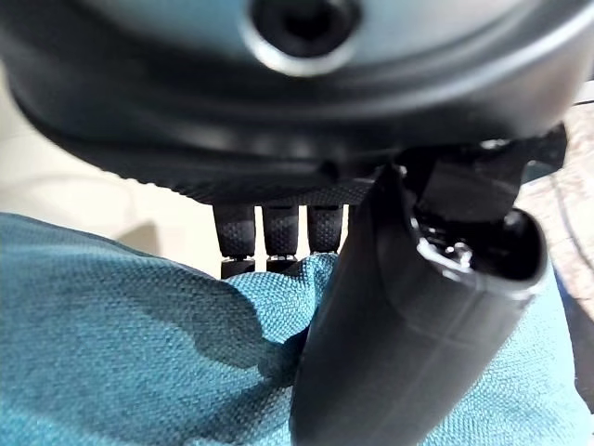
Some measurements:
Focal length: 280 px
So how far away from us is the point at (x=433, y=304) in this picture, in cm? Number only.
6.0
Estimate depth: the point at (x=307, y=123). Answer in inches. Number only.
2.5
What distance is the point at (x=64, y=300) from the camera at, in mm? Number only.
87
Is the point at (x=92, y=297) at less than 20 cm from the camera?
Yes
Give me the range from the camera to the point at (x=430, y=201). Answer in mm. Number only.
69
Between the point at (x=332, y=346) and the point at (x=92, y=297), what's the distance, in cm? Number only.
7.5
